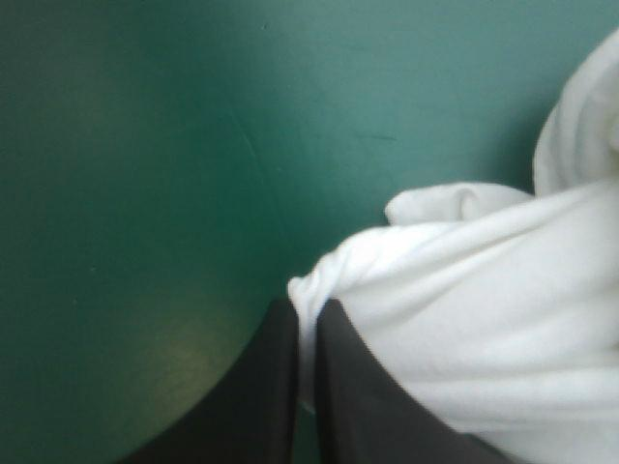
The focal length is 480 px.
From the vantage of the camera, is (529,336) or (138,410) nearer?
(529,336)

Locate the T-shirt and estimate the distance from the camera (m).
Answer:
(484, 309), 0.122 m

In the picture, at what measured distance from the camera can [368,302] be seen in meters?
0.124

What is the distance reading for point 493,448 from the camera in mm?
129

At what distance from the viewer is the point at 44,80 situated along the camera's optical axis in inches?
7.24

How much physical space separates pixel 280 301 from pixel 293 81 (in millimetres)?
84

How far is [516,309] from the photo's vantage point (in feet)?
0.398

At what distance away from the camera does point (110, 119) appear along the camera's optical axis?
0.178 meters

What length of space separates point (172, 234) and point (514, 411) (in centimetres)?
11.9

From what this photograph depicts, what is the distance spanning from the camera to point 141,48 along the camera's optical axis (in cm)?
17.7

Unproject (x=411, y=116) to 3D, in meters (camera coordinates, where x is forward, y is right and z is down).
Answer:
(0.159, 0.035, -0.030)

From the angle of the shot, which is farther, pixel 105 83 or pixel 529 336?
pixel 105 83

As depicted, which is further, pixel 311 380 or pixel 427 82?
pixel 427 82

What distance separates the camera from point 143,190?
174 mm

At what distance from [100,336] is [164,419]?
3.7 centimetres

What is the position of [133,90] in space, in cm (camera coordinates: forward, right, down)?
(17.7, -6.3, -4.3)

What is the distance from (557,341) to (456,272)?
0.096 ft

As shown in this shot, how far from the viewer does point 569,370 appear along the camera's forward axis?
0.391 feet
